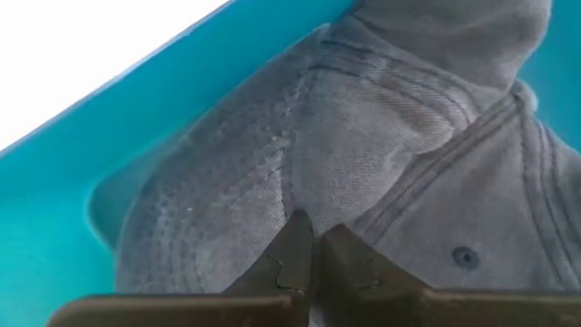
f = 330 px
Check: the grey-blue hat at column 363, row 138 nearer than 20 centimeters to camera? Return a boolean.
true
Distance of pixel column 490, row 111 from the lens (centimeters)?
It's about 13.3 centimeters away.
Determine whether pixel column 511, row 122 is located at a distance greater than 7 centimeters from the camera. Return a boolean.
true
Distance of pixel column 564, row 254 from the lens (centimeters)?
Close to 12.8 centimeters.
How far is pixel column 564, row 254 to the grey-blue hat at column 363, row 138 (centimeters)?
Around 9.3 centimeters, point to point.
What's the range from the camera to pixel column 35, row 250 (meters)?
It's 0.142 meters away.
